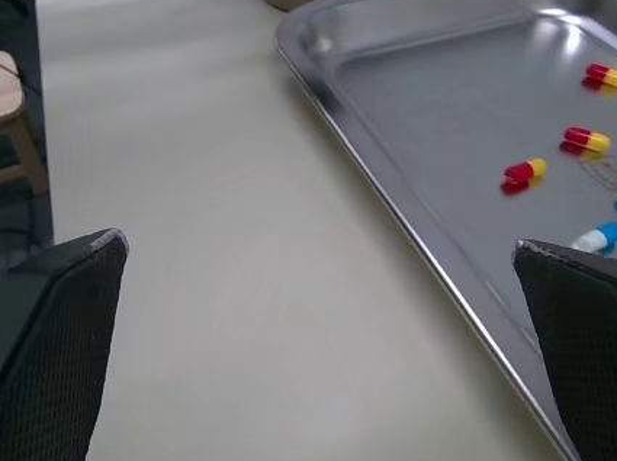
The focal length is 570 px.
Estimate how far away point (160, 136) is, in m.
0.27
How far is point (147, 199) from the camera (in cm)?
24.4
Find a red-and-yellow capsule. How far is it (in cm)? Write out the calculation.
Pixel: (577, 135)
Edges: (565, 132), (609, 145)
Size in the image = sqrt((609 - 565)^2 + (145 - 132)^2) = 46 px
Actual size: about 1.9 cm
Distance = focal length * actual size / size in the image = 570 * 1.9 / 46 = 23.5 cm
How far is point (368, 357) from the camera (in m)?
0.18
